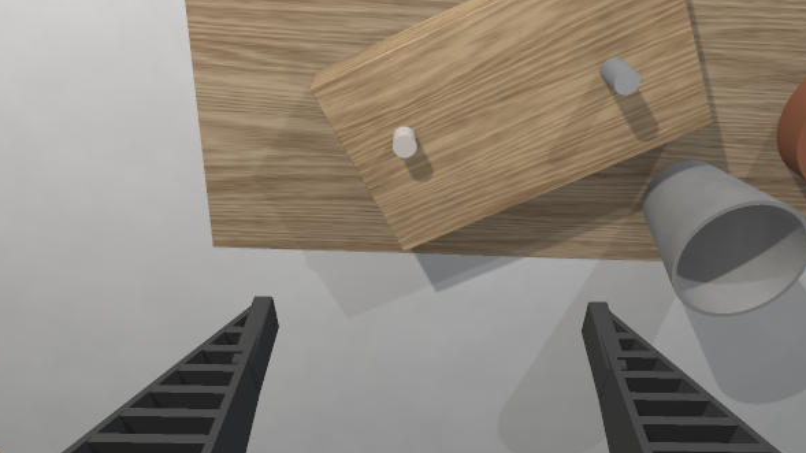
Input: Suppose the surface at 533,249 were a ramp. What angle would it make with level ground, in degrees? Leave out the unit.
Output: 0
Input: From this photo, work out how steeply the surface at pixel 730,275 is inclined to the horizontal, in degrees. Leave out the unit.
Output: 81
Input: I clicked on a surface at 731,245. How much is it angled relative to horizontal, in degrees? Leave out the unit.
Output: 81
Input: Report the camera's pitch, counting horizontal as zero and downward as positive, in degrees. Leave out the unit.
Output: 58
